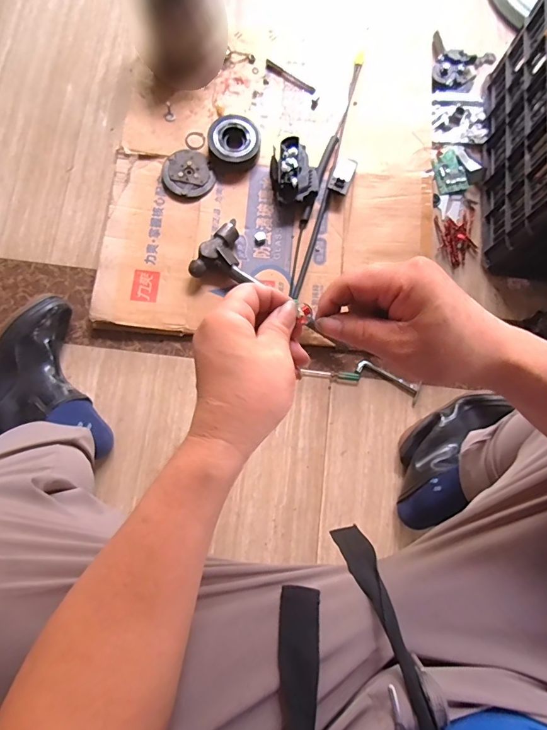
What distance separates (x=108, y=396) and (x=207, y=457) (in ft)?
1.88

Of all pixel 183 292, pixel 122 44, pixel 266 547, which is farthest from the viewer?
pixel 122 44

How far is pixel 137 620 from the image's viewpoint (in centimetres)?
22.3

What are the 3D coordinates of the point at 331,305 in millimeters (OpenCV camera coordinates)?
(40, -41, 279)

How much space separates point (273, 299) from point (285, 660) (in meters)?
0.27

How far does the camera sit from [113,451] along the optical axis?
0.72 m

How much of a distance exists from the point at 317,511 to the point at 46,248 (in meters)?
0.73

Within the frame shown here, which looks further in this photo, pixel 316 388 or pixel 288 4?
pixel 288 4

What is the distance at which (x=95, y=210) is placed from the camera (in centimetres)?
82.3

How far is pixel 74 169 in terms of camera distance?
33.16 inches

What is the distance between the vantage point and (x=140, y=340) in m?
0.76

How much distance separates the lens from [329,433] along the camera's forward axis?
74.3 cm

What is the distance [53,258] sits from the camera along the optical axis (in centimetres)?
80.3

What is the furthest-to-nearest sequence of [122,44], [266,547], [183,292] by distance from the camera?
[122,44] → [183,292] → [266,547]

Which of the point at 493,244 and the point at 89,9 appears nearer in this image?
the point at 493,244

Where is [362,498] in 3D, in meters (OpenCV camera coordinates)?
(0.159, 0.239, 0.727)

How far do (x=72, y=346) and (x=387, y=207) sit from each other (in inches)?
26.50

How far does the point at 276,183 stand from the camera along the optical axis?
0.77 m

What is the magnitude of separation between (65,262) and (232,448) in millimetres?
723

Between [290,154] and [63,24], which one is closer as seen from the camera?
[290,154]

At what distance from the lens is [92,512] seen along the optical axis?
368 mm

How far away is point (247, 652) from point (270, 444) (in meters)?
0.44

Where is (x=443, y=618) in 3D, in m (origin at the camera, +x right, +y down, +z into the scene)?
(0.141, 0.209, 0.335)
